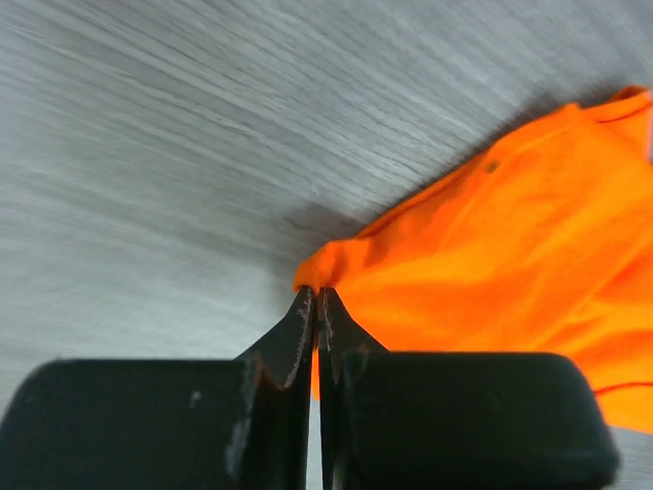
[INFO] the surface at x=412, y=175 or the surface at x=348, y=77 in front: The surface at x=348, y=77
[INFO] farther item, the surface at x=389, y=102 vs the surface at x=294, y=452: The surface at x=389, y=102
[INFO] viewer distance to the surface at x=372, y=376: 3.4 centimeters
